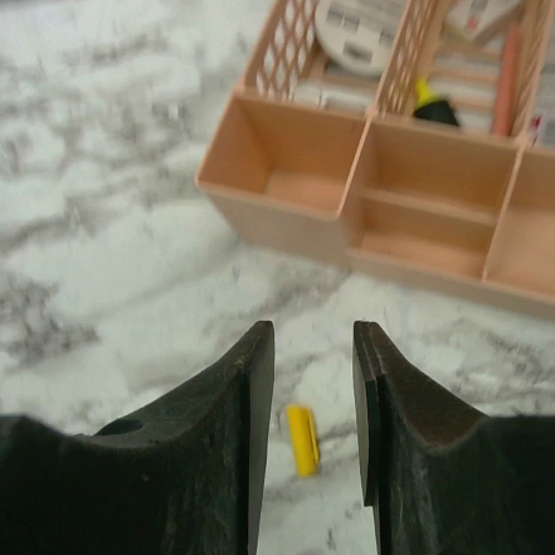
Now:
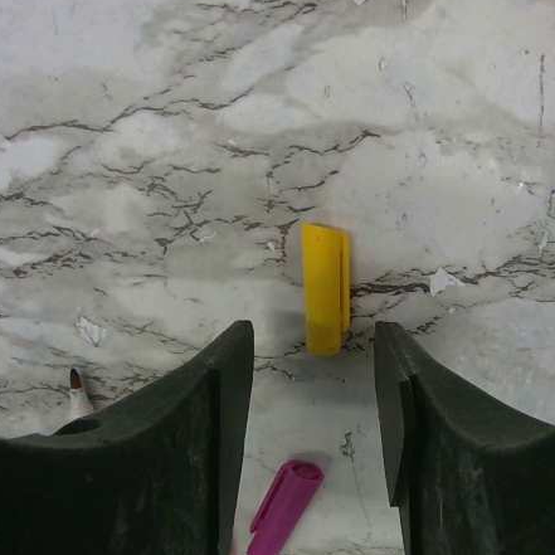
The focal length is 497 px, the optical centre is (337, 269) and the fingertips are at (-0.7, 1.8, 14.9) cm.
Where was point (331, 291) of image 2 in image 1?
[305, 439]
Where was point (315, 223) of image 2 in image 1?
[292, 406]
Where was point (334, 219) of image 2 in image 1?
[302, 403]
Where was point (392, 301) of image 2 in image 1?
[339, 441]
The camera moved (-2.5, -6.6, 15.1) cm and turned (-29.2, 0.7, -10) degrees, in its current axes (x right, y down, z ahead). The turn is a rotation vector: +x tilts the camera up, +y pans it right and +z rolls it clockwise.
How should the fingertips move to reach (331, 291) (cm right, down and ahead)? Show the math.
Same point in image 1: (305, 439)
Lens distortion: small
Without the rotation = (305, 439) rotated by (29.2, -0.7, 10) degrees = (294, 171)
Shift in y = 171 - 291 = -120 px
Pixels from centre = 171 - 269 = -98 px
Depth = (focal length · move down - pixels from centre · move ahead) / shift = (497 · (-6.6) - (-98) · 15.1) / (-120) = (-3280.2 - (-1479.8)) / (-120) = -1800.4 / (-120) = 15.0 cm
Right of the camera = (x - centre x) · depth / focal length = (331 - 337) · 15.0 / 497 = -0.2 cm
Down from the camera = (y - centre y) · depth / focal length = (291 - 269) · 15.0 / 497 = 0.7 cm
From the fingertips = (right, down, depth) - fingertips = (-0.2, 0.7, 15.0) - (-0.7, 1.8, 14.9) = (0.5, -1.1, 0.1) cm
Between the fingers? maybe
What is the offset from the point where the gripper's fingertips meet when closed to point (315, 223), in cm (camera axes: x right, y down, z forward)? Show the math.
Same point in image 1: (292, 406)
Lens distortion: small
Without the rotation = (292, 406) rotated by (29.2, -0.7, 10) degrees = (285, 138)
Shift in y = 138 - 223 = -85 px
Pixels from centre = 138 - 269 = -131 px
Depth = (focal length · move down - pixels from centre · move ahead) / shift = (497 · (-6.6) - (-131) · 15.1) / (-85) = (-3280.2 - (-1978.1)) / (-85) = -1302.1 / (-85) = 15.3 cm
Right of the camera = (x - centre x) · depth / focal length = (315 - 337) · 15.3 / 497 = -0.7 cm
Down from the camera = (y - centre y) · depth / focal length = (223 - 269) · 15.3 / 497 = -1.4 cm
From the fingertips = (right, down, depth) - fingertips = (-0.7, -1.4, 15.3) - (-0.7, 1.8, 14.9) = (0.0, -3.2, 0.4) cm
Between the fingers? no
